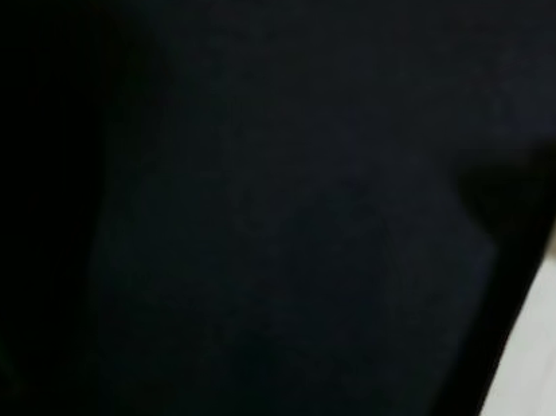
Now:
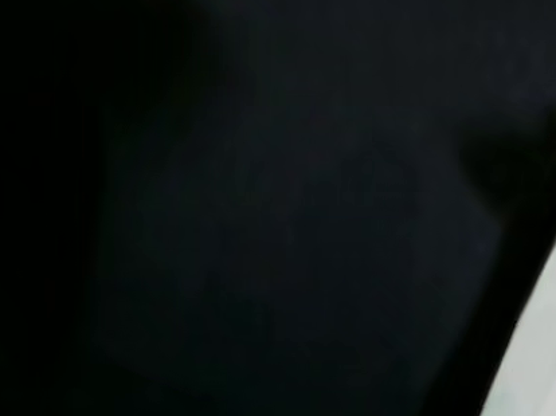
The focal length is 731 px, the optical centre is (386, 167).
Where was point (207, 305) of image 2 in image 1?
[227, 325]
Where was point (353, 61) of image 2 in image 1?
[355, 103]
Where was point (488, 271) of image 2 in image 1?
[480, 290]
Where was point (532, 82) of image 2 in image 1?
[515, 118]
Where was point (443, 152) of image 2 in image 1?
[437, 182]
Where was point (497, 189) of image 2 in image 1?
[487, 215]
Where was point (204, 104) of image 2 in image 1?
[224, 144]
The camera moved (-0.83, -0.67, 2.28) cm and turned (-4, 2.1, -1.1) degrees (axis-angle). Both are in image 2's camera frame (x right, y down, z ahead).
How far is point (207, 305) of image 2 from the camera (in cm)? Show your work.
Same point in image 1: (227, 325)
Lens distortion: small
Corrected for the turn = (227, 325) rotated by (4, -2.1, 1.1) degrees = (198, 270)
Shift in y = 270 - 305 = -35 px
Pixels from centre = 270 - 167 = 103 px
Depth = (focal length · move down - pixels from centre · move ahead) / shift = (731 · (-0.67) - 103 · 2.28) / (-35) = (-489.77 - 234.84) / (-35) = -724.61 / (-35) = 20.7 cm
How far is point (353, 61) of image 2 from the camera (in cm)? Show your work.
Same point in image 1: (355, 103)
Lens distortion: small
Corrected for the turn = (355, 103) rotated by (4, -2.1, 1.1) degrees = (329, 50)
Shift in x = 329 - 353 = -24 px
Pixels from centre = 329 - 386 = -57 px
Depth = (focal length · move right - pixels from centre · move ahead) / shift = (731 · (-0.83) - (-57) · 2.28) / (-24) = (-606.73 - (-129.96)) / (-24) = -476.77 / (-24) = 19.9 cm
